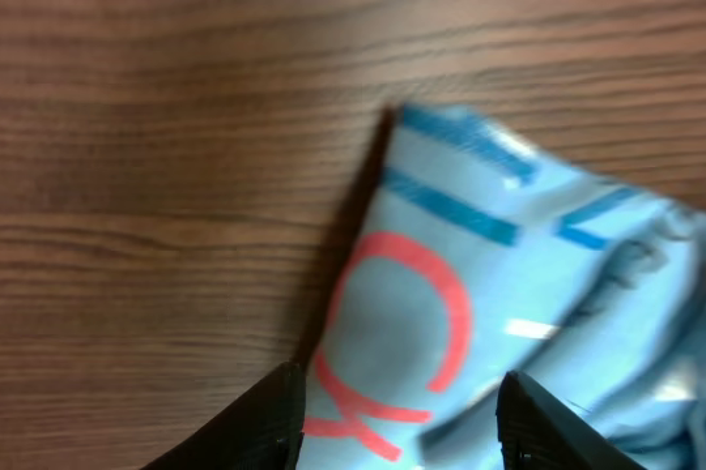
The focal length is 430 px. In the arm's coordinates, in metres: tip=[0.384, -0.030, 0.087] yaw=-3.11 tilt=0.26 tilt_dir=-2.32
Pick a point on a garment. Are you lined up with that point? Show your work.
Garment: at (532, 268)
Where the gripper would land: (375, 295)
Gap right in the image ~ 0.050 m
Gap up in the image ~ 0.010 m
Image right, in the arm's axes = (cos(yaw), sin(yaw)) = (cos(-3.11), sin(-3.11)) = (-1.000, -0.032)
Image up, in the arm's axes = (-sin(yaw), cos(yaw)) = (0.032, -1.000)
Move = gap right * image right + gap up * image up = 0.050 * (-1.000, -0.032) + 0.010 * (0.032, -1.000) = (-0.050, -0.012) m
New position = tip + move = (0.384, -0.030) + (-0.050, -0.012) = (0.334, -0.042) m
Distance to move = sqrt((-0.050)**2 + (-0.012)**2) = 0.051 m
Lined up (within 0.02 m)? 0.051 >= 0.02, so no
